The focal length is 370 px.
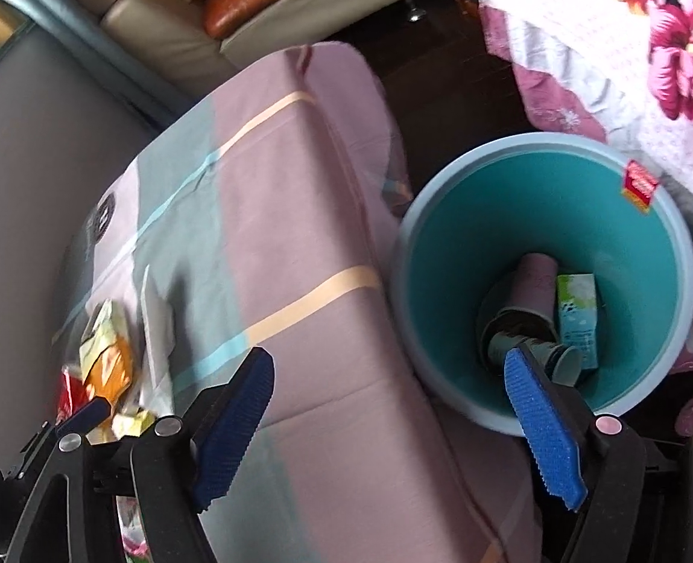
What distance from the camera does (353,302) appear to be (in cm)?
23.7

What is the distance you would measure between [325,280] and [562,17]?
36.9 centimetres

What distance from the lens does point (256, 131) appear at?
0.343 meters

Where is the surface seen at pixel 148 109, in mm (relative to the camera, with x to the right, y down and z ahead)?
(-656, -531, 978)

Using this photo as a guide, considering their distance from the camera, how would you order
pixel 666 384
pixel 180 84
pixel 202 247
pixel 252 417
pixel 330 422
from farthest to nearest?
1. pixel 180 84
2. pixel 666 384
3. pixel 202 247
4. pixel 330 422
5. pixel 252 417

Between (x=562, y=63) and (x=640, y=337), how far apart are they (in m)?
0.351

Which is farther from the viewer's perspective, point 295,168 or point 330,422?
point 295,168

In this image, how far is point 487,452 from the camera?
270mm

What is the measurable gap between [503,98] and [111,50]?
1108 mm

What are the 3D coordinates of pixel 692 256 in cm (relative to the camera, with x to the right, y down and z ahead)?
(24.0, -1.3, 17.5)

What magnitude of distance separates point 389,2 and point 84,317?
112.9 cm

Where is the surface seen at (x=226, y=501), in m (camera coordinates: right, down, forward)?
(-0.097, 0.170, 0.241)

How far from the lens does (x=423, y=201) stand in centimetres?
29.3

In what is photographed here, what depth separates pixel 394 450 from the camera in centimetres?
19.6

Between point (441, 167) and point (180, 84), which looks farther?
point (180, 84)

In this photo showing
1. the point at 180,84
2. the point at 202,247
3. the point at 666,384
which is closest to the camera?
the point at 202,247

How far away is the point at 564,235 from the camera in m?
0.365

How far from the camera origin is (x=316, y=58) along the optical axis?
0.421 m

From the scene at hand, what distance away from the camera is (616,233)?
28.7 cm

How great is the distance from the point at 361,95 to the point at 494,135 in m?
0.478

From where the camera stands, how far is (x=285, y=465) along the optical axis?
22.6 cm

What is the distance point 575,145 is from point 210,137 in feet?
1.235

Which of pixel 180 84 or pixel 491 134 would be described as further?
pixel 180 84
